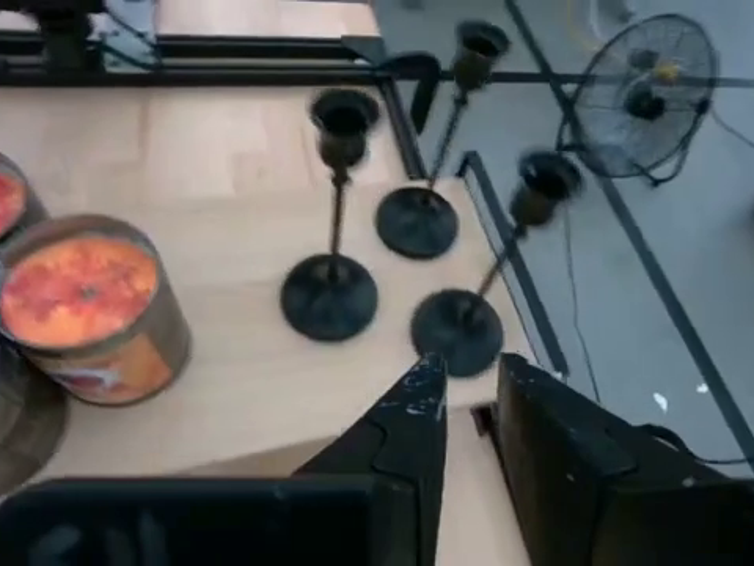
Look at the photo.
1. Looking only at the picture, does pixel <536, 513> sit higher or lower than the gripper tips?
Lower.
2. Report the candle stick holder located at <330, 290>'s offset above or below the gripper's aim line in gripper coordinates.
6.9 cm down.
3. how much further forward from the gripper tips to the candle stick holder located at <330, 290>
~22.9 cm.
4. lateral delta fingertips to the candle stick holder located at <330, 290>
7.1 cm to the left.
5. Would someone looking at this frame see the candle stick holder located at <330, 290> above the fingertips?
Yes.
